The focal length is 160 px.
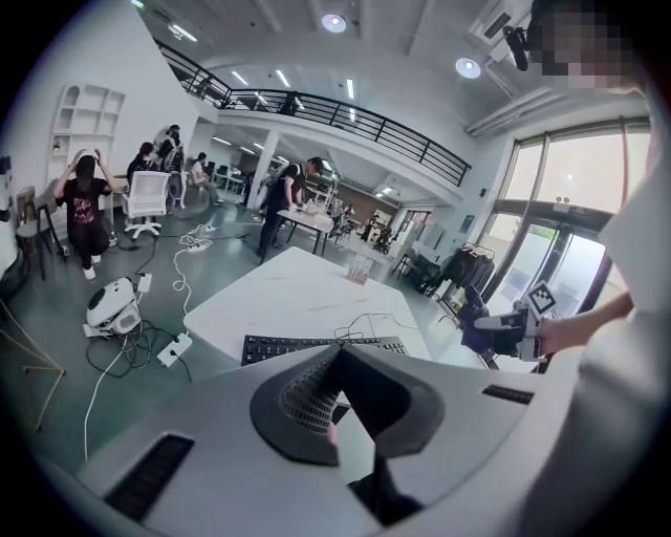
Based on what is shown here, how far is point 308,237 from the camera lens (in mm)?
3824

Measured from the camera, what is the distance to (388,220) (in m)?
5.133

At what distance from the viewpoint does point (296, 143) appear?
12.743 ft

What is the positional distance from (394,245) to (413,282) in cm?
164.3

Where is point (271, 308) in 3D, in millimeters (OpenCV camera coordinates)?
(-189, 121, 418)

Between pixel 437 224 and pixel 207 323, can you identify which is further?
pixel 437 224

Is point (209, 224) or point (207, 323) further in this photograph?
point (209, 224)

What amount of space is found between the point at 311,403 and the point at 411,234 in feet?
16.997

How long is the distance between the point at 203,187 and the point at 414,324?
477.4 centimetres

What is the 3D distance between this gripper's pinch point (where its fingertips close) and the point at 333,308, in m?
0.434

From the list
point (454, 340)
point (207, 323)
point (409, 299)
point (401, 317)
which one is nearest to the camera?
point (207, 323)

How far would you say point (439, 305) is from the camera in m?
3.258

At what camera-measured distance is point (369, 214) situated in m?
5.162

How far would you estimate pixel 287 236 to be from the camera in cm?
332.2

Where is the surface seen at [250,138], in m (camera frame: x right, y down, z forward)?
(-2.763, -4.002, 3.793)

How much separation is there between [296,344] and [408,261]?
4264 mm

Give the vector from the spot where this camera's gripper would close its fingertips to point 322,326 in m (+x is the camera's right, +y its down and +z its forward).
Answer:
(-0.053, 0.121, 0.326)

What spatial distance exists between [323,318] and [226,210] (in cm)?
430.6

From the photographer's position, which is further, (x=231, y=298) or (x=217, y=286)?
(x=217, y=286)

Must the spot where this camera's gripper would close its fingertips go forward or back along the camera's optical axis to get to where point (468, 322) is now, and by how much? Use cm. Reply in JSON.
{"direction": "forward", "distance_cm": 17.8}

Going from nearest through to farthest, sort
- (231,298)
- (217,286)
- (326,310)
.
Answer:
1. (231,298)
2. (326,310)
3. (217,286)

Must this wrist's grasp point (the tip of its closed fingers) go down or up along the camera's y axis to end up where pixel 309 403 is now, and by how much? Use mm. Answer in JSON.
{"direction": "down", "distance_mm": 20}

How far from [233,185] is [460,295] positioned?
731.5cm

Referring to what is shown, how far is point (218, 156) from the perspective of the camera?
400.9cm

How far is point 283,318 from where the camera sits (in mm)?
407

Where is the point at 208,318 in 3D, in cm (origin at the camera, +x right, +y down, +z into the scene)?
(-30.0, 12.1, 29.6)

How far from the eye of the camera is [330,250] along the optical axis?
368.4 centimetres
